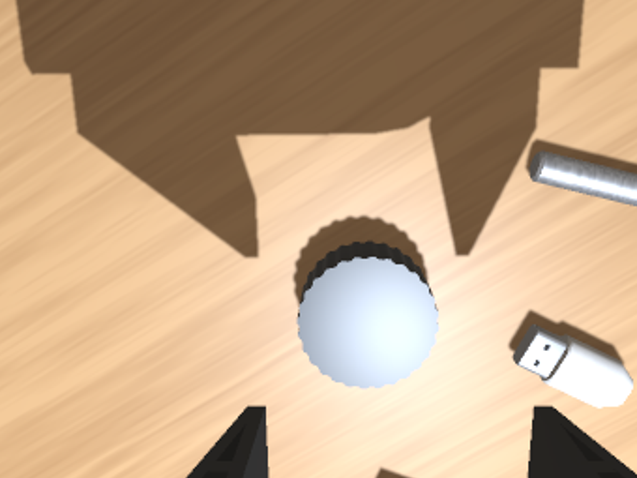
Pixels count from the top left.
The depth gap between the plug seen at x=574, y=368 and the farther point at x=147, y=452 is 2.6 cm.
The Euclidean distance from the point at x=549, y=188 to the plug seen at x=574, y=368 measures 5.4 cm.
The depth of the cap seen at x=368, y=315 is 16.1 cm.
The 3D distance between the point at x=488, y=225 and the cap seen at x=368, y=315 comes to 4.6 cm.
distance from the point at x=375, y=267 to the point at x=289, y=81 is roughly 5.8 cm
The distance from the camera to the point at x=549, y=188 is 16.6 cm.
